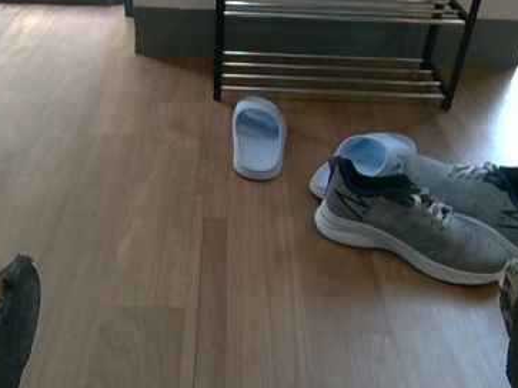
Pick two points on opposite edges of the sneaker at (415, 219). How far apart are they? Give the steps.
Actual size ≈ 9.4 cm
Edges: (402, 255), (426, 191)
Apparent size = √((426 - 402)² + (255 - 191)²) = 68 px
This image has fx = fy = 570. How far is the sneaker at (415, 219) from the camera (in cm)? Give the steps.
Distance from the camera = focal length · actual size / apparent size = 570 · 9.4 / 68 = 78.8 cm
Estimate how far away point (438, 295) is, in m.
0.754
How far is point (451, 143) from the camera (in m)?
1.067
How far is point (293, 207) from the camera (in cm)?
90.1
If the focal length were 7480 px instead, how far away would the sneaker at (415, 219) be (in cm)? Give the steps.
Distance from the camera = focal length · actual size / apparent size = 7480 · 9.4 / 68 = 1034.0 cm
